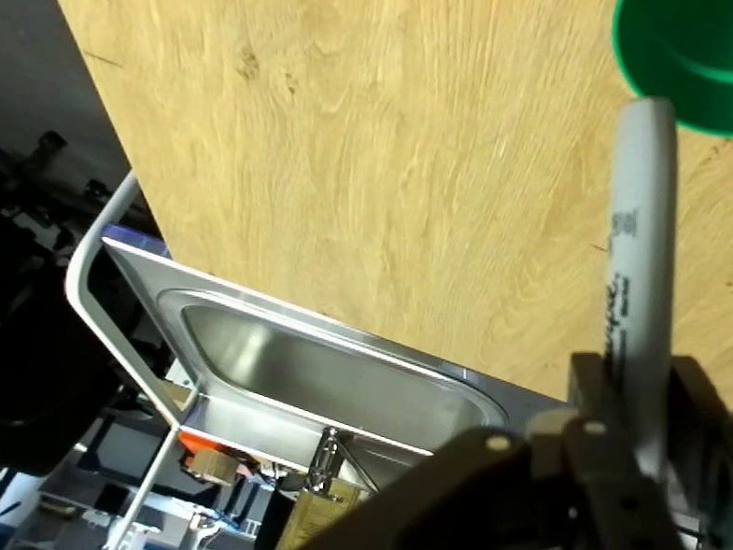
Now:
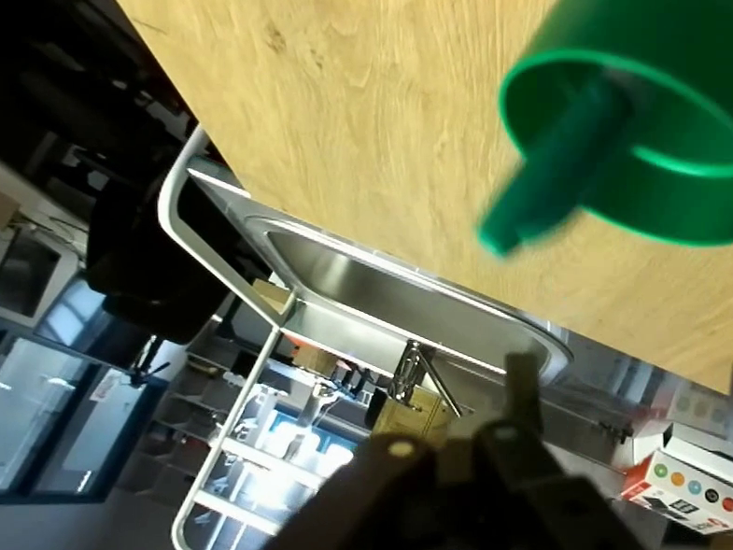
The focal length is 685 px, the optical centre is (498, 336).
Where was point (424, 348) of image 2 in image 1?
[342, 435]
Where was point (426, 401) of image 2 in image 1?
[345, 492]
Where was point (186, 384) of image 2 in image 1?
[36, 528]
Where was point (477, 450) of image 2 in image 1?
on the gripper
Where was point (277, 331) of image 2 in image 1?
[177, 430]
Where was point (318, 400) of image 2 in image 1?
[197, 532]
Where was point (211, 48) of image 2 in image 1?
[171, 79]
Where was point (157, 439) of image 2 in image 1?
out of view
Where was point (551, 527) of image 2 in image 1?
on the gripper
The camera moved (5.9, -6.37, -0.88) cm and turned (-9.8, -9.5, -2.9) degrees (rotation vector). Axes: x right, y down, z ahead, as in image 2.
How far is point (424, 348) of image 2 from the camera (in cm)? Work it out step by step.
In image 1: (342, 435)
Lens distortion: small
Without the rotation = (342, 435) rotated by (9.8, 9.5, 2.9) degrees = (458, 311)
Parallax in y = 311 − 348 = -37 px
Pixels from centre = 311 − 336 = -25 px
Depth = (focal length × move down − pixels from centre × move ahead) ÷ parallax = (685 × (-6.37) − (-25) × (-0.88)) ÷ (-37) = (-4363.45 − 22) ÷ (-37) = -4385.45 ÷ (-37) = 118.5 cm
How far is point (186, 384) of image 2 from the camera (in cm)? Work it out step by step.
In image 1: (36, 528)
Lens distortion: small
Without the rotation = (36, 528) rotated by (9.8, 9.5, 2.9) degrees = (191, 377)
Parallax in y = 377 − 384 = -7 px, too small to triangulate
Depth ≈ 609.9 cm
